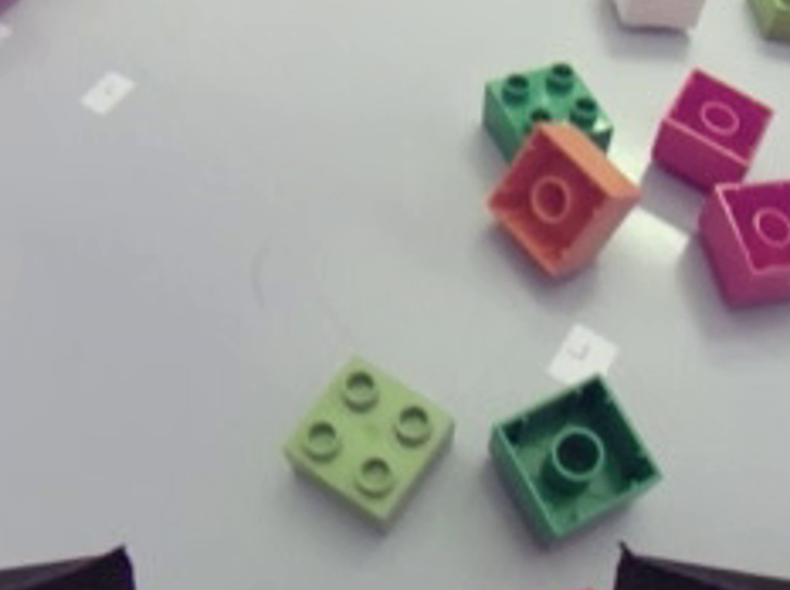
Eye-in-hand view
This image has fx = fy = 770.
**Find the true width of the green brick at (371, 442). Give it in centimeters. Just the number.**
3.3

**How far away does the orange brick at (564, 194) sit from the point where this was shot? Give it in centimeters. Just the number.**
21.6

